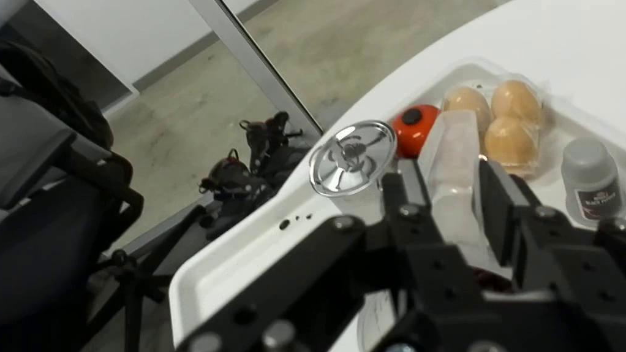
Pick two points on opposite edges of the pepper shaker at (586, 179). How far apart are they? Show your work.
True span ≈ 3.9 cm
Endpoints: (564, 184), (617, 173)
Span in the image = sqrt((617 - 564)^2 + (184 - 173)^2) = 54 px
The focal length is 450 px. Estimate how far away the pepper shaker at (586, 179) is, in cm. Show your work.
Distance from the camera = focal length * true span / span in the image = 450 * 3.9 / 54 = 32.5 cm
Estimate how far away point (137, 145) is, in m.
2.663
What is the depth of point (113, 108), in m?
3.180
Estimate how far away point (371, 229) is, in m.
0.129
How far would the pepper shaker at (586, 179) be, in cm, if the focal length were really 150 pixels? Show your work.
Distance from the camera = focal length * true span / span in the image = 150 * 3.9 / 54 = 10.8 cm
